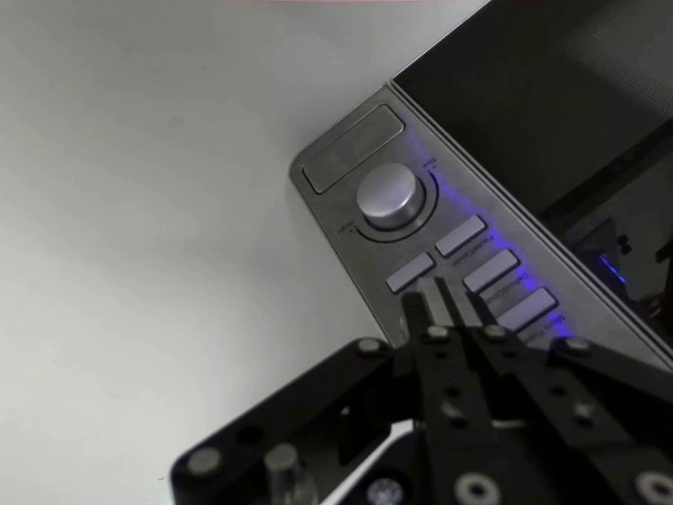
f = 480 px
Depth to pixel (583, 269), please. (Unit: mm)
179 millimetres.
What's the depth to pixel (167, 257), in mm?
About 312 millimetres from the camera.
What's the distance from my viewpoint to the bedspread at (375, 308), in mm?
This photo doesn't show any bedspread.
At which pixel can you see the round knob, and how far away, in mm?
(389, 196), 224 millimetres
